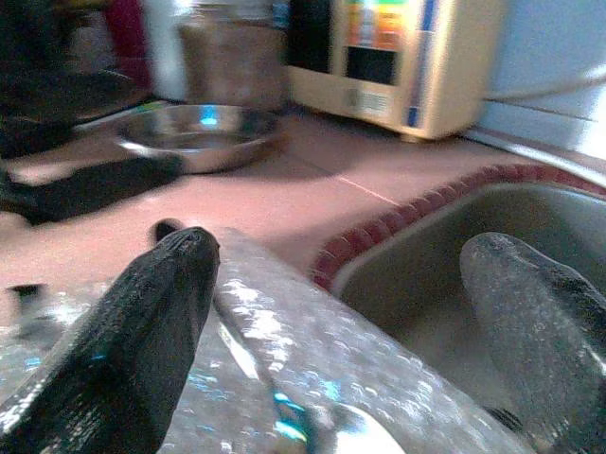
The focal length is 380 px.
Q1. Using depth, how far is the spot at pixel (279, 390) from the spot at pixel (401, 27)? Report lengths in centimetres.
A1. 34.4

Q2. Please give distance of the spot at pixel (202, 171) from the spot at pixel (201, 251). Report lengths in centimetres.
A2. 26.0

Q3. What's the distance from my viewpoint to the spot at pixel (401, 27)? Report lengths in centimetres.
A3. 35.2

Q4. Which of these two is further from the camera: the spot at pixel (201, 251), the spot at pixel (202, 171)?
A4. spot at pixel (202, 171)

Q5. Of the two, the spot at pixel (279, 390) and the spot at pixel (288, 273), which is closest to the camera?
A5. spot at pixel (279, 390)

Q6. The spot at pixel (256, 432) and the spot at pixel (469, 247): which of them is farther from the lens?
A6. spot at pixel (256, 432)

Q7. How long would a straight line from the spot at pixel (256, 432) to the spot at pixel (469, 247) be? Report lengths in centimetres.
A7. 8.4

